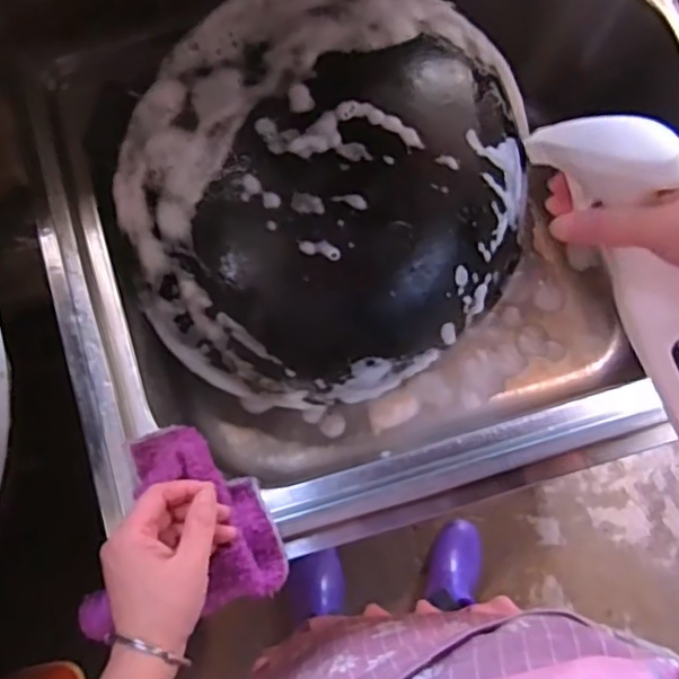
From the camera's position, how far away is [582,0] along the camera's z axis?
636 mm

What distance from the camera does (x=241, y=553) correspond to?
464 millimetres

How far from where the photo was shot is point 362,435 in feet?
2.372

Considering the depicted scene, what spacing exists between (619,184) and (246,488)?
0.316 metres

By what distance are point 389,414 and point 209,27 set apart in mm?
414

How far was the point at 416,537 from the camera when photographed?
125.4 cm

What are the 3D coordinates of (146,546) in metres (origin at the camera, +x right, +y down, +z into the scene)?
(-0.123, 0.131, 0.414)

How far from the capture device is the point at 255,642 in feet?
3.848

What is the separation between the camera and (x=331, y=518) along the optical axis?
489 mm

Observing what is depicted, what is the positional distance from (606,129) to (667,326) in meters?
0.122

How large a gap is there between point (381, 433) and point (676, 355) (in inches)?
14.13

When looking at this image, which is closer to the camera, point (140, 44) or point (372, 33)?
point (372, 33)

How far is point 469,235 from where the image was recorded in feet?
1.945

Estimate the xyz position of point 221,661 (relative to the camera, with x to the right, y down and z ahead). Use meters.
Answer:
(-0.212, 0.570, 1.163)

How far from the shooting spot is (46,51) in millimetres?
629

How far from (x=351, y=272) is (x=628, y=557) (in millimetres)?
1000

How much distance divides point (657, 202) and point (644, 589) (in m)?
1.111

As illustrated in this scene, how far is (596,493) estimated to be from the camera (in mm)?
1292

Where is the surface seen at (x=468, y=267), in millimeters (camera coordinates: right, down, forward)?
(110, -60, 607)
